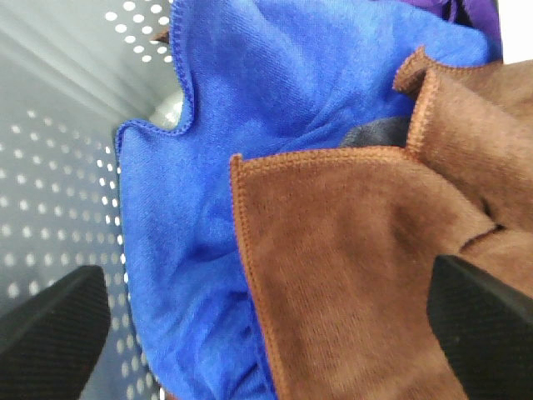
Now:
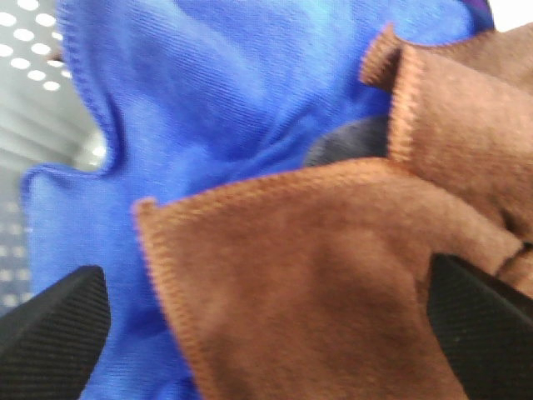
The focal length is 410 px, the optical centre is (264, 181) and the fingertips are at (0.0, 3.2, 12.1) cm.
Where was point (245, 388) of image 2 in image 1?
[281, 297]
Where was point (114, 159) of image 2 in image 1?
[190, 123]
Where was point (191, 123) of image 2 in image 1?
[254, 103]
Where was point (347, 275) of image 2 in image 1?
[363, 231]
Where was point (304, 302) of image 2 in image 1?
[329, 245]
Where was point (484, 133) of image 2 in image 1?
[473, 140]
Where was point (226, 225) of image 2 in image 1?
[285, 180]
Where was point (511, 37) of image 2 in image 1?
[513, 70]
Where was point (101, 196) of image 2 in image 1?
[173, 151]
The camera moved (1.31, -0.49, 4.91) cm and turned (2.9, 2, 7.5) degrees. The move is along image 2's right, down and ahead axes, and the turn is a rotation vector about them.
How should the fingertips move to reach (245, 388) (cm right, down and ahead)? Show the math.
Match in image 1: (281, 297)
Lens distortion: small
Corrected for the turn = (281, 297) rotated by (-2.9, -2, -7.5) degrees = (283, 317)
Disparity in y = 317 - 388 = -71 px
Pixels from centre = 317 - 181 = 136 px
Depth = (focal length * move down - pixels from centre * move ahead) / disparity = (410 * (-0.49) - 136 * 4.91) / (-71) = (-200.9 - 667.76) / (-71) = -868.66 / (-71) = 12.2 cm
Right of the camera = (x - centre x) * depth / focal length = (245 - 264) * 12.2 / 410 = -0.6 cm
Down from the camera = (y - centre y) * depth / focal length = (388 - 181) * 12.2 / 410 = 6.2 cm
Offset = (right, down, depth) - fingertips = (-0.6, 6.2, 12.2) - (0.0, 3.2, 12.1) = (-0.6, 3.0, 0.1) cm
Would closing now pinch that exact spot? no
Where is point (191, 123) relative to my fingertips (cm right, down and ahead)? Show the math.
Match in image 1: (254, 103)
Lens distortion: small
Corrected for the turn = (254, 103) rotated by (-2.9, -2, -7.5) degrees = (231, 127)
Disparity in x = 231 - 191 = 40 px
Pixels from centre = 231 - 264 = -33 px
Depth = (focal length * move right - pixels from centre * move ahead) / disparity = (410 * 1.31 - (-33) * 4.91) / 40 = (537.1 - (-162.03)) / 40 = 699.13 / 40 = 17.5 cm
Right of the camera = (x - centre x) * depth / focal length = (191 - 264) * 17.5 / 410 = -3.1 cm
Down from the camera = (y - centre y) * depth / focal length = (123 - 181) * 17.5 / 410 = -2.5 cm
Offset = (right, down, depth) - fingertips = (-3.1, -2.5, 17.5) - (0.0, 3.2, 12.1) = (-3.1, -5.7, 5.4) cm
Would closing now pinch that exact spot? no
